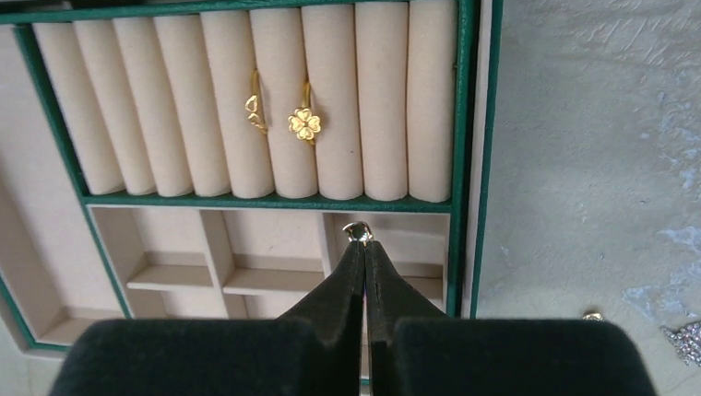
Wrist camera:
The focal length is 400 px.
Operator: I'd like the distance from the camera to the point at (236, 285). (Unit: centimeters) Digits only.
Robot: 17.2
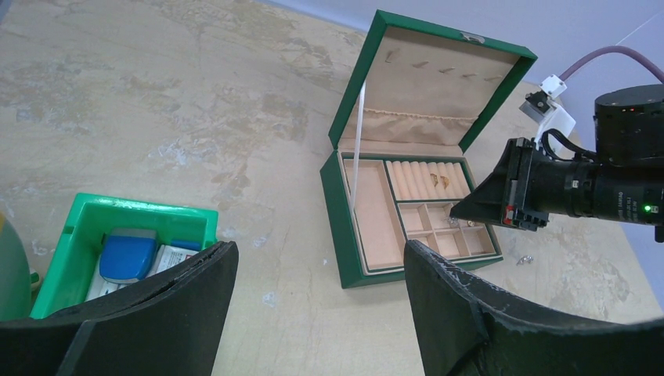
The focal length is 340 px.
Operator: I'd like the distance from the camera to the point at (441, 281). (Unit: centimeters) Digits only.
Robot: 9.7
